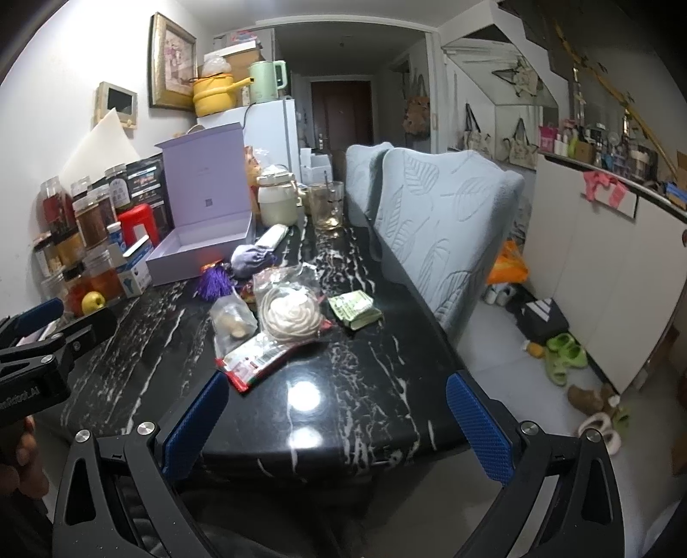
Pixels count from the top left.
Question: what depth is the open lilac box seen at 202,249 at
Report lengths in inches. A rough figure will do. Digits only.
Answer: 18

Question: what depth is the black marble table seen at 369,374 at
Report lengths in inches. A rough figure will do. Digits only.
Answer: 10

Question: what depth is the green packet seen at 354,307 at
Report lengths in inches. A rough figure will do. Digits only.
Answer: 13

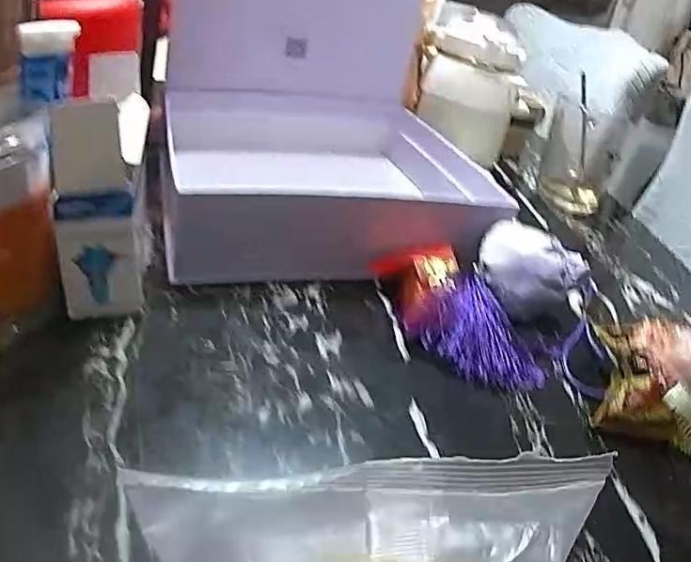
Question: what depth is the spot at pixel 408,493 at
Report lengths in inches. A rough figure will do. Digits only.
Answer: 4

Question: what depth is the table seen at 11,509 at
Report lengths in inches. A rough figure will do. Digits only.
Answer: 7

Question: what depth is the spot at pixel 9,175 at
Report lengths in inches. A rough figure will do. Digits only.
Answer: 9

